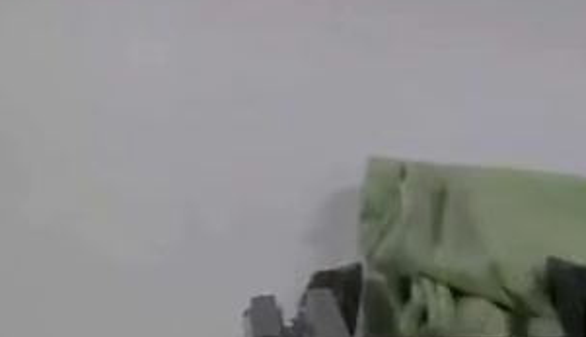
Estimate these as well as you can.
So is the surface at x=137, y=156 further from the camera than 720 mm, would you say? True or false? false
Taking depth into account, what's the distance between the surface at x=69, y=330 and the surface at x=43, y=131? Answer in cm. 13.2 cm
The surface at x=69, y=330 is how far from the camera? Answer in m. 0.256 m
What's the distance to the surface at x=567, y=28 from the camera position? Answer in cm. 39.8 cm
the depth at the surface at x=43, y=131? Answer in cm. 35.4 cm
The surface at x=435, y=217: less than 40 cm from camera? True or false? true
